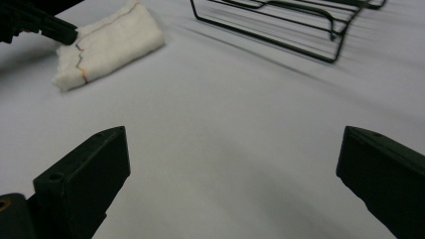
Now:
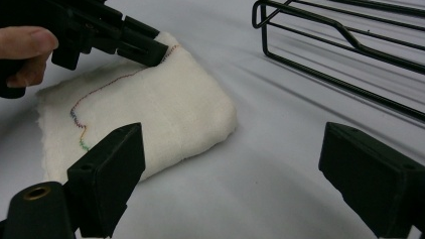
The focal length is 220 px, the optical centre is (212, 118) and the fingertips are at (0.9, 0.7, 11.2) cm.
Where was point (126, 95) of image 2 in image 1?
[108, 34]
